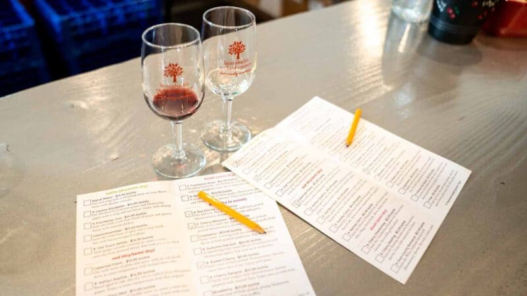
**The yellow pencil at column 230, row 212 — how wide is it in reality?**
7 millimeters

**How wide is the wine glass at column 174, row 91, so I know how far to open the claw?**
62 millimeters

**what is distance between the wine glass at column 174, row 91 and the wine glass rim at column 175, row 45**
46 millimeters

